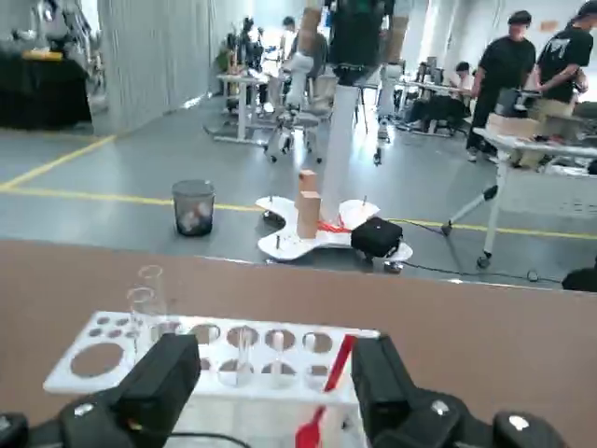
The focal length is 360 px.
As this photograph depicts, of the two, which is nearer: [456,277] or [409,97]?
[456,277]

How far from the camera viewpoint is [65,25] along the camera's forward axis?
468.7cm

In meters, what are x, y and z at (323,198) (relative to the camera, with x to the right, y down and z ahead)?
(0.131, -0.178, 2.181)

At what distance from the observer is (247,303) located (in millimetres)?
458

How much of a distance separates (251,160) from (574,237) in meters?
2.938

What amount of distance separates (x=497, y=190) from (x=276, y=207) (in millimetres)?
1347

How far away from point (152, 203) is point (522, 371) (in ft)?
8.410

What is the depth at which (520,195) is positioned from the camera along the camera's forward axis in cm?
210.9

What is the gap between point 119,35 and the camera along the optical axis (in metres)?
4.094

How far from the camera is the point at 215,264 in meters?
0.531

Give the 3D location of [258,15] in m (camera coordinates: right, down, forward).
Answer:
(-0.739, -3.691, 6.223)

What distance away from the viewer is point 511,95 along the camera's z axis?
2064mm

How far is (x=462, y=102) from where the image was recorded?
20.286 feet

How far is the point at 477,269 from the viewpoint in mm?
2172

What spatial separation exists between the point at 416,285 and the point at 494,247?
2.248 meters

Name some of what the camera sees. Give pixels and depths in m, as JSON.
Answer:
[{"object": "rack", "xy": [215, 351], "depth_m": 0.252}]

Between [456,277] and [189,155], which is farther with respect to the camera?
[189,155]

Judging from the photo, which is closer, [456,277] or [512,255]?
[456,277]
